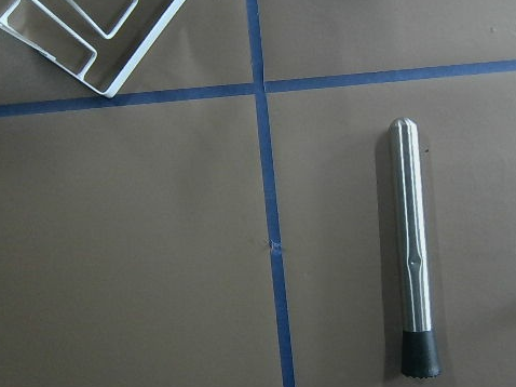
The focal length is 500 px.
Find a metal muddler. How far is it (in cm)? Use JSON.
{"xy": [421, 358], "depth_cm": 39.8}
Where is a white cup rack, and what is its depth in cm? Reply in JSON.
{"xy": [107, 58], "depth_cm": 41.4}
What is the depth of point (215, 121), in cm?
41.9
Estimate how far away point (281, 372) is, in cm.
41.1
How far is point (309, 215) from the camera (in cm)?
42.0
